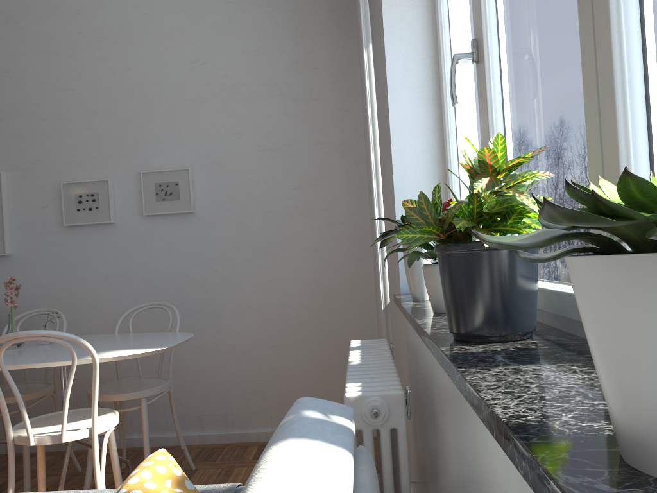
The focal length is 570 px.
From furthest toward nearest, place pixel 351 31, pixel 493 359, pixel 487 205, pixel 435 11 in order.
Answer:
pixel 351 31
pixel 435 11
pixel 487 205
pixel 493 359

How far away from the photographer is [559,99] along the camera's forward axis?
1133 mm

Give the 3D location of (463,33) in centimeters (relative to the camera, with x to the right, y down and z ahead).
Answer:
(48, -79, 202)

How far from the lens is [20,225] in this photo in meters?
3.61

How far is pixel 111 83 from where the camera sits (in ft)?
11.7

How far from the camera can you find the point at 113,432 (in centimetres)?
241

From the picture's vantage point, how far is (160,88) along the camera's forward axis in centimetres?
356

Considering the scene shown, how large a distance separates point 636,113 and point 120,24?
3.50m

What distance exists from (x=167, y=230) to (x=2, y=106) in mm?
1326

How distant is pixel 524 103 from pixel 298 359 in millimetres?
2464

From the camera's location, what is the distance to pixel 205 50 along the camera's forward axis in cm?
354

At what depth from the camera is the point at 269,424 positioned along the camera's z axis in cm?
352

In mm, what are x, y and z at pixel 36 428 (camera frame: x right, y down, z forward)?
(-1145, 675, 2234)

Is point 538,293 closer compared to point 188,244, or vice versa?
point 538,293

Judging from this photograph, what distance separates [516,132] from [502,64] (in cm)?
23

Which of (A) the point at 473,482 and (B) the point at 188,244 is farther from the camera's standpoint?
(B) the point at 188,244

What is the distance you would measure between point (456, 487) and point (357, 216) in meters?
2.47

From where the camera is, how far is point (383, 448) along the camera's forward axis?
4.43 ft

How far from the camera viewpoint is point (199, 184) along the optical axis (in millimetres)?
3546

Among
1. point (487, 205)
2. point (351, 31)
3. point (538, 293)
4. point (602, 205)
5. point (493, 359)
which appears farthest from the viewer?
point (351, 31)

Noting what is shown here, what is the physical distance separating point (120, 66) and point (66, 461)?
236cm

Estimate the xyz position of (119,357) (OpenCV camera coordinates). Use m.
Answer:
(-0.83, 0.40, 2.26)

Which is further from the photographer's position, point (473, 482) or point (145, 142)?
point (145, 142)
